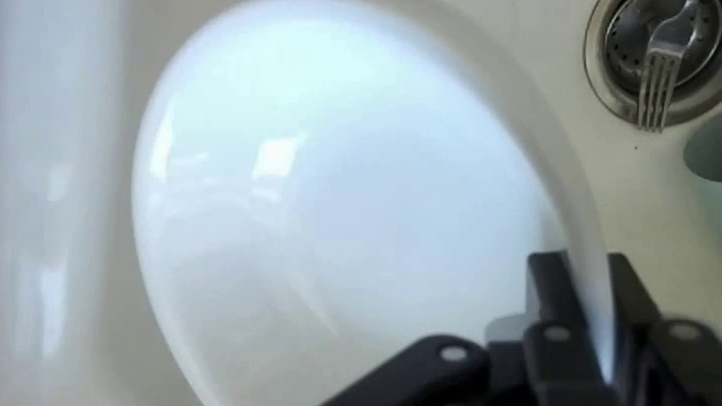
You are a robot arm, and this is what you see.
- Point to the plain white bowl, then give the depth in mm.
= (363, 187), 200 mm
- Tell me if pixel (610, 148) is nearer to the camera than 980 mm.
= yes
- Would pixel (275, 332) be more than 110 mm from the camera in this shot?
= yes
